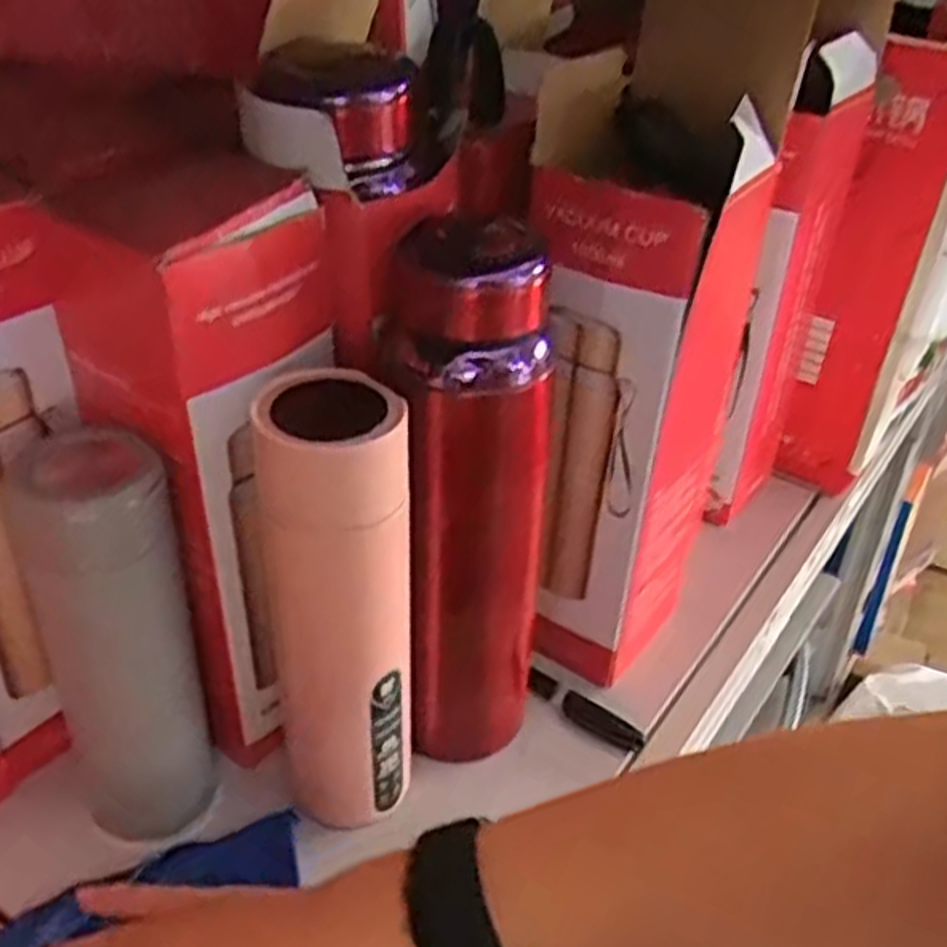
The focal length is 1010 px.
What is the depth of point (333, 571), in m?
0.446
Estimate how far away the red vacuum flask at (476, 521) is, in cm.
49.5
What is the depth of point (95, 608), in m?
0.456
